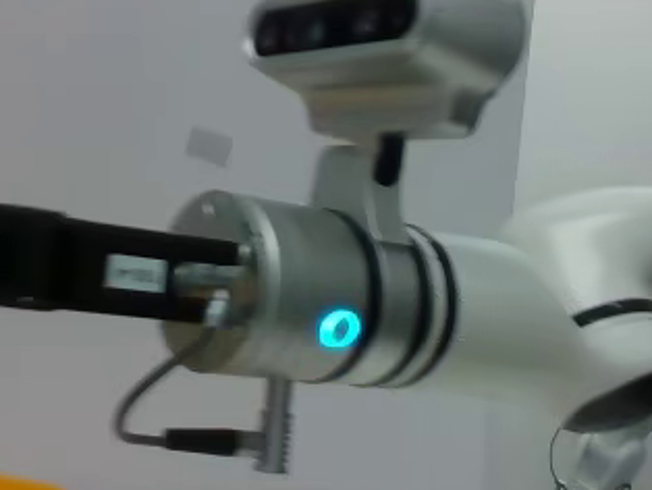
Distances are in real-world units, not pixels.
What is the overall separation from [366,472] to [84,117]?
12.23 inches

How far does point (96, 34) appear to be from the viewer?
2.831 feet

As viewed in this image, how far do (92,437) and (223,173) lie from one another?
8.23 inches

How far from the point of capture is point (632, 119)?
2584 mm

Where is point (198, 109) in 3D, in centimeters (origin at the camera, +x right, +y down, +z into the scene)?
(-8.7, -9.3, 85.6)

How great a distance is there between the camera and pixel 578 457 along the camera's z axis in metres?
2.066

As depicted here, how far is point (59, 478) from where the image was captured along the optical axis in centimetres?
88.9

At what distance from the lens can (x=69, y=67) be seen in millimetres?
867

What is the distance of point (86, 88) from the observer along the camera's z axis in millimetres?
866

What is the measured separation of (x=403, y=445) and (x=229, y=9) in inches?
12.41

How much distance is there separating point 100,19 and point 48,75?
0.054 metres

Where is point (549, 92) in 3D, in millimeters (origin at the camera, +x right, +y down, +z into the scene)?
(452, -311, 2611)

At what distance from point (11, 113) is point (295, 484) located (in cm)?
32.5

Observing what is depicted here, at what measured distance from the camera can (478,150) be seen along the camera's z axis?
0.831 metres

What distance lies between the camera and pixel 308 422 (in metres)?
0.858

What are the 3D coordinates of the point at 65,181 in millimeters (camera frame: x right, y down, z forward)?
(-182, -44, 873)

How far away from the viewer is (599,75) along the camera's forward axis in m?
2.590

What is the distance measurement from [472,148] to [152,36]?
0.229 metres
